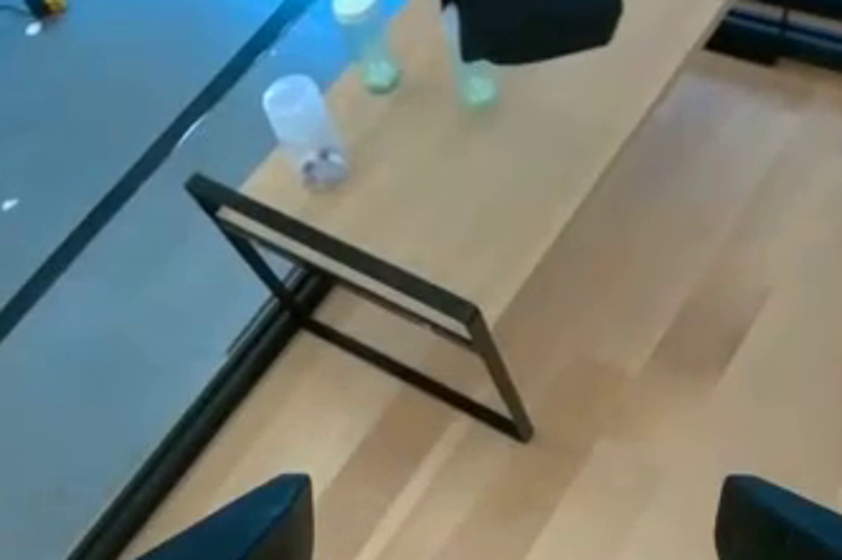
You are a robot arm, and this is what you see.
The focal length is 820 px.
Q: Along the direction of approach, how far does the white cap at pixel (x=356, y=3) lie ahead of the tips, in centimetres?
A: 42.1
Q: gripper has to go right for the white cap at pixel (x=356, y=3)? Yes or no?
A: No
